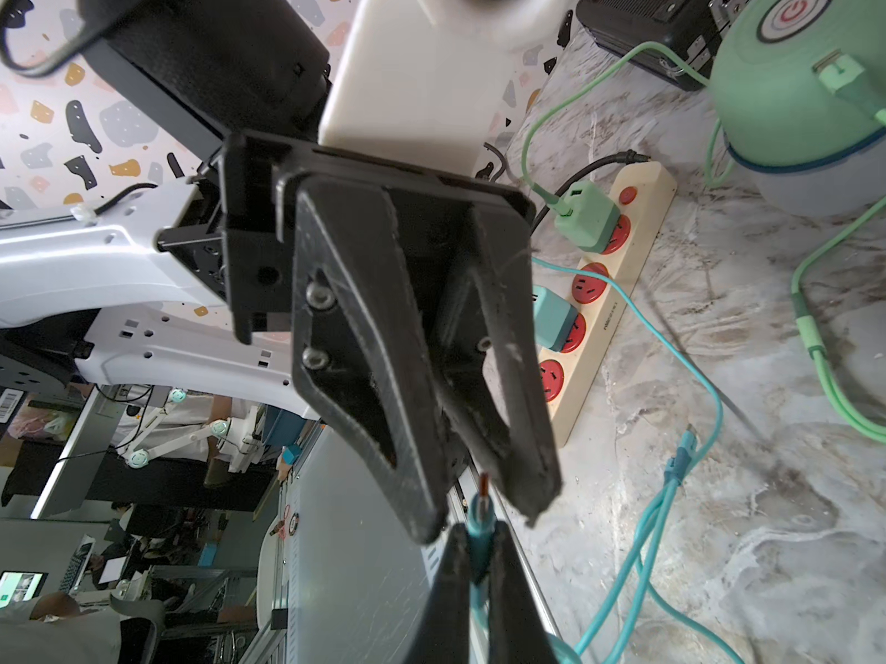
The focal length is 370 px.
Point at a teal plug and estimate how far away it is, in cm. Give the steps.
Position in the image: (589, 224)
Edges: (562, 196), (611, 235)
Size in pixels = √((611 - 562)² + (235 - 196)²) = 63 px
True size ≈ 5.3 cm
Distance = focal length · true size / size in pixels = 370 · 5.3 / 63 = 31.1 cm
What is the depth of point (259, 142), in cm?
10.2
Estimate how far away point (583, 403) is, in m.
0.329
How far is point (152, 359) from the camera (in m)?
0.315
